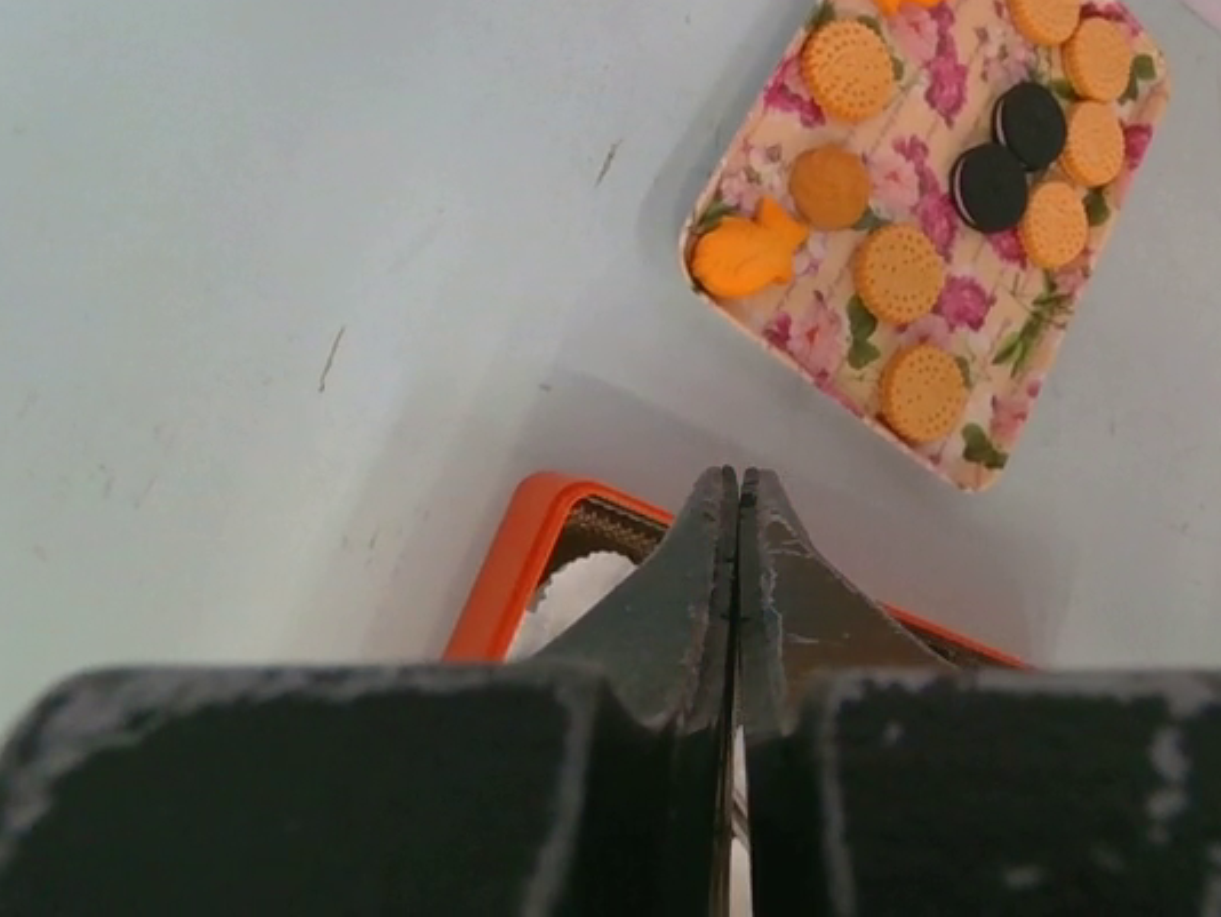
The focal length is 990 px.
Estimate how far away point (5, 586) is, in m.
0.320
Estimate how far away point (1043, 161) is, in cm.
52.4
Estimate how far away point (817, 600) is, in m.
0.093
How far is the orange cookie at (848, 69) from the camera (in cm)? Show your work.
True size ≈ 4.8 cm
Endpoints: (825, 23), (871, 115)
Size in pixels = √((871 - 825)² + (115 - 23)²) = 103 px
Distance = focal length × true size / size in pixels = 990 × 4.8 / 103 = 46.1 cm
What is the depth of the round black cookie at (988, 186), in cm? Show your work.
True size ≈ 4.5 cm
Endpoints: (988, 145), (988, 232)
Size in pixels = 232 - 145 = 87 px
Distance = focal length × true size / size in pixels = 990 × 4.5 / 87 = 51.2 cm
